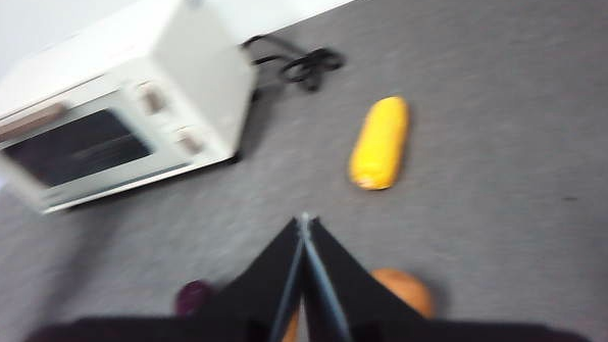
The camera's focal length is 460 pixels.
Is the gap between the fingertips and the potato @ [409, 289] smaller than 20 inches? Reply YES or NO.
YES
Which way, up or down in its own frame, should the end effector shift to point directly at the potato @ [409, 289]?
down
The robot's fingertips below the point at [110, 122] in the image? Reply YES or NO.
YES
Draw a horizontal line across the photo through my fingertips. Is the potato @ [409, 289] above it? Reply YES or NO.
NO
